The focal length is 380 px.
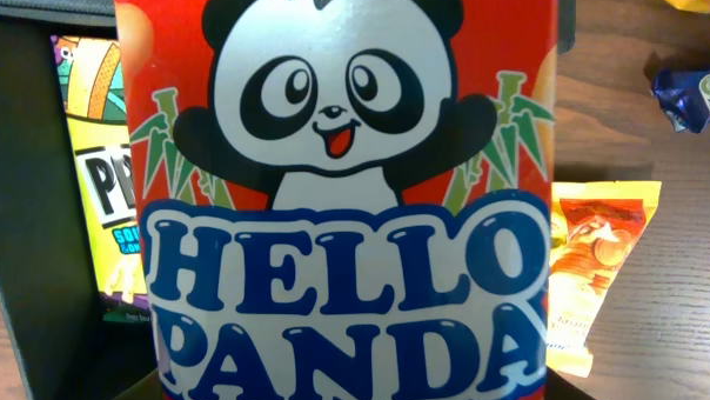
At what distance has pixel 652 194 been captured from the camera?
0.683 feet

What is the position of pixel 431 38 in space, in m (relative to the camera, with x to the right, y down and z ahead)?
(0.011, -0.023, 0.055)

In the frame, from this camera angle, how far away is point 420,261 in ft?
0.19

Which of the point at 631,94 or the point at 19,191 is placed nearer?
the point at 19,191

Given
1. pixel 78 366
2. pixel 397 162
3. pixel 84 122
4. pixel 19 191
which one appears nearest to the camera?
pixel 397 162

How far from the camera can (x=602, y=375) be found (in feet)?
0.90

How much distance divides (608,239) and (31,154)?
0.907ft

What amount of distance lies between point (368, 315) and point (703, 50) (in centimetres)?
24.2

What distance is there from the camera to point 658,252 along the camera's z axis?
239mm

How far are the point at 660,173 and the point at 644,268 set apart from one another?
0.06 metres

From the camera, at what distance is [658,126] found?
0.688 feet

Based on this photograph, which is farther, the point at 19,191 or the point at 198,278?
the point at 19,191

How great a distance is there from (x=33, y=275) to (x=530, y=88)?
196 mm

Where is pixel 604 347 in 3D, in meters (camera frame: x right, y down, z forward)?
(0.173, 0.102, 0.264)

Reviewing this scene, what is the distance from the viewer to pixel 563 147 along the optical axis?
0.696ft

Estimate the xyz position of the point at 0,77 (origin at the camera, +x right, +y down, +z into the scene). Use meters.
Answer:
(-0.129, -0.045, 0.135)

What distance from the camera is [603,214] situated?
20.6 centimetres

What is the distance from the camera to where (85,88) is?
0.16 m

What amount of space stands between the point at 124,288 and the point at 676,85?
29.5 cm

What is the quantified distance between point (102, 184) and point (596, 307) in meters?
0.27

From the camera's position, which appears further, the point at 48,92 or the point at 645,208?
the point at 645,208

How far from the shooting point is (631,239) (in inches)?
8.09

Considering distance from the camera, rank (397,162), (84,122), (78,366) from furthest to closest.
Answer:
(78,366) → (84,122) → (397,162)
